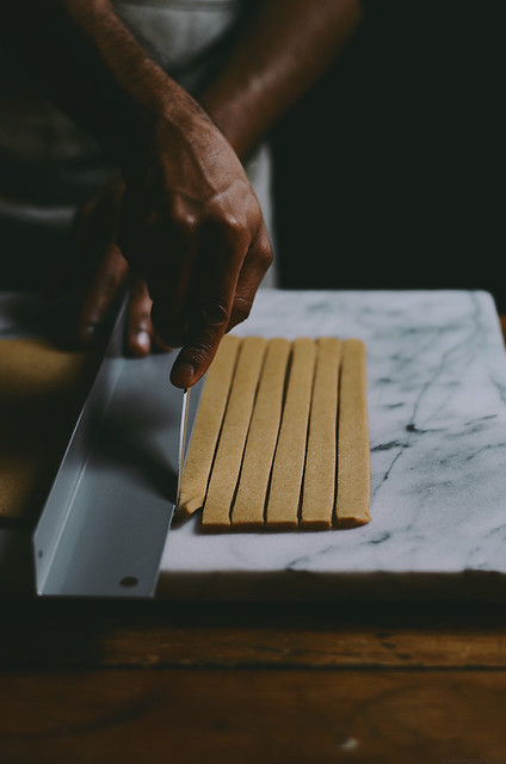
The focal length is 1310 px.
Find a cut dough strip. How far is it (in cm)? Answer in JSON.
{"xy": [233, 435], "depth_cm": 72.1}
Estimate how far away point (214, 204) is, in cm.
69.2
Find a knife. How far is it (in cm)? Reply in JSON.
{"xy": [183, 439], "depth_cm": 69.3}
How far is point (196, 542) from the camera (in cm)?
65.2
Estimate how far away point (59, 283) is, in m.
0.908
